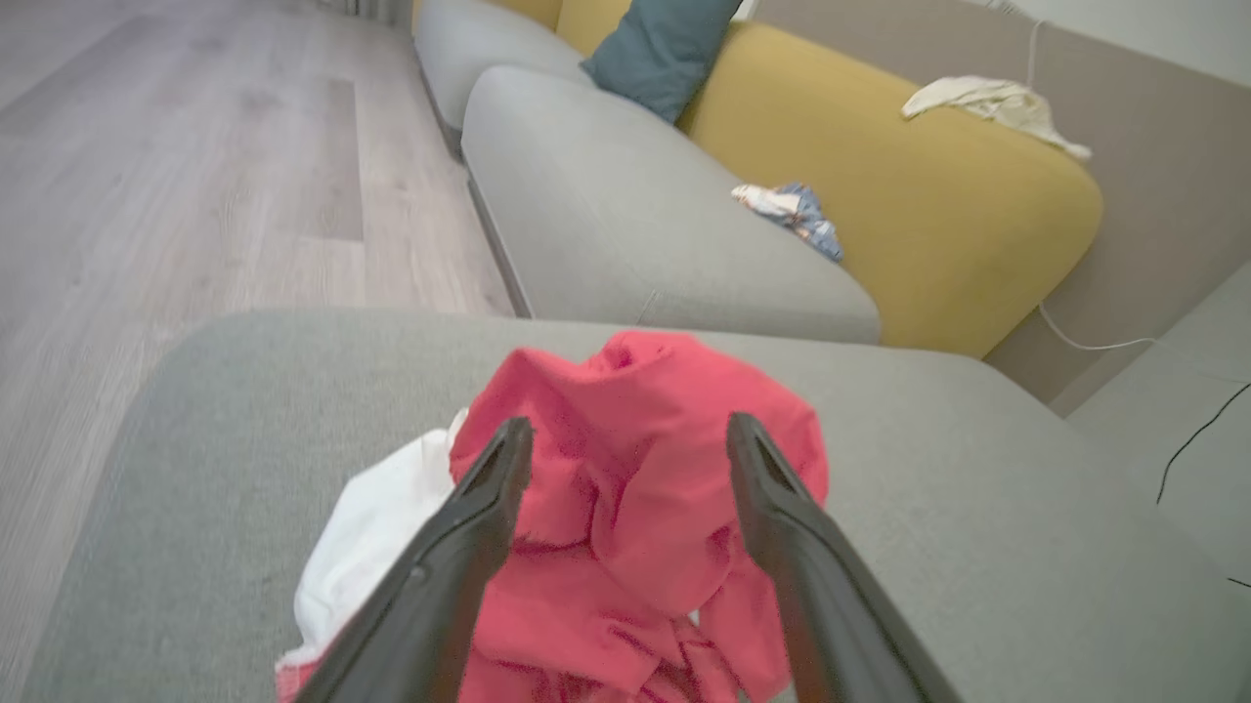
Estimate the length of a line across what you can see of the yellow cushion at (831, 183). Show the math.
True span ≈ 101.6 cm
Edge pixels: (683, 116), (1055, 284)
Apparent span = √((1055 − 683)² + (284 − 116)²) = 408 px
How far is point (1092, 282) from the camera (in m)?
0.871
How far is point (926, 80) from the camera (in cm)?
111.3
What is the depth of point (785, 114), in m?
1.156
